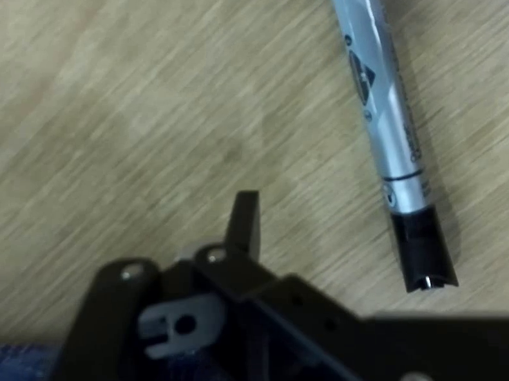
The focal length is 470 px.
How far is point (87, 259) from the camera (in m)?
0.188
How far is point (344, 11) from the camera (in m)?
0.154
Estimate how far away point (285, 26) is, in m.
0.168
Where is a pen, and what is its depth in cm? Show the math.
Position in the image: (428, 271)
Edges: (363, 114), (406, 102)
Size in pixels = sqrt((406 - 363)**2 + (114 - 102)**2) = 45 px
Real size ~ 1.5 cm
Distance from the camera = focal length * real size / size in pixels = 470 * 1.5 / 45 = 15.7 cm
